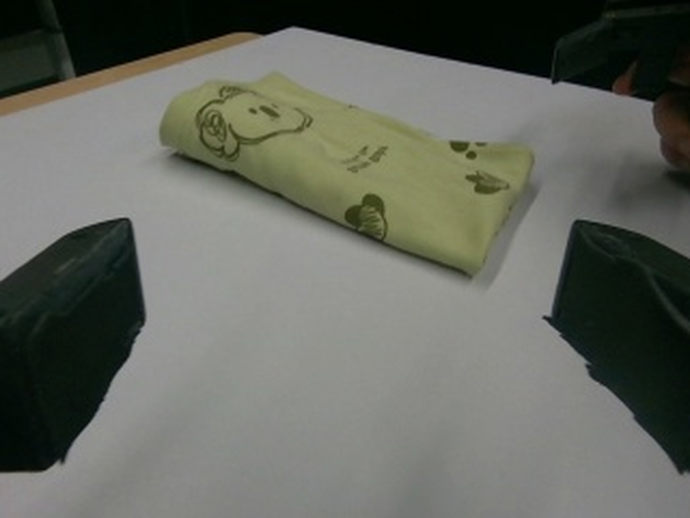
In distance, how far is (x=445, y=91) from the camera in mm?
462

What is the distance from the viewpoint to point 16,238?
253 millimetres

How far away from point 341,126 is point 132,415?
0.764ft

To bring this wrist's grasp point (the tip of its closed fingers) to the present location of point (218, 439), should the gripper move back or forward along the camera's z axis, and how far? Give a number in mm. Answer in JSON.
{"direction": "forward", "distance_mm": 63}

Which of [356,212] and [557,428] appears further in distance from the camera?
[356,212]

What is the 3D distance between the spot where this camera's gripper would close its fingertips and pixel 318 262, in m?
0.15

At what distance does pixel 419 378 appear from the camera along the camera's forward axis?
19.9 centimetres

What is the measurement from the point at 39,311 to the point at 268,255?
0.20m

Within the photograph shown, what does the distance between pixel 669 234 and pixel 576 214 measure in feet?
0.17

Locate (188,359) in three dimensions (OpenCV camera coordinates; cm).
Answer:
(-6.8, 4.3, 19.8)

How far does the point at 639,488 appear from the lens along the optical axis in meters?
0.17

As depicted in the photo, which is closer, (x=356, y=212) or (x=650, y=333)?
(x=650, y=333)

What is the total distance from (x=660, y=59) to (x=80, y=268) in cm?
34.2

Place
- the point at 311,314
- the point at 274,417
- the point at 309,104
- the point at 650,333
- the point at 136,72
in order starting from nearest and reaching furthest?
the point at 650,333
the point at 274,417
the point at 311,314
the point at 309,104
the point at 136,72

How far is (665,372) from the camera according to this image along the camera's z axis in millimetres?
70

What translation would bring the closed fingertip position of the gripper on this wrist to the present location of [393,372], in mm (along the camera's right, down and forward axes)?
(22, 53, 93)

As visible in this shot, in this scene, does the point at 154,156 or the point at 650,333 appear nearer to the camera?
the point at 650,333

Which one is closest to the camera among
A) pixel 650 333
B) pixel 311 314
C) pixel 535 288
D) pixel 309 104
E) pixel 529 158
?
pixel 650 333

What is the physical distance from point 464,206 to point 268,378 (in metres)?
0.15

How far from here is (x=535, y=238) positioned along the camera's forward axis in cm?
28.3

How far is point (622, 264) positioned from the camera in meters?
0.08

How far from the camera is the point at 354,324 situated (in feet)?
0.72

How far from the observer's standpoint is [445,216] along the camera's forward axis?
26.2 cm

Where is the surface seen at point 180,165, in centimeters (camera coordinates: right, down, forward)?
(-11.8, -6.7, 32.9)

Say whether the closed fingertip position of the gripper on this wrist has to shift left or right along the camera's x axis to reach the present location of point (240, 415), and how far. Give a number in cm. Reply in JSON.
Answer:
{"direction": "left", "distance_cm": 3.9}

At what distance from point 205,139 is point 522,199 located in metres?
0.21

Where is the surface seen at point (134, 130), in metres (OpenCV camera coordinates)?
(-0.170, -0.104, 0.368)
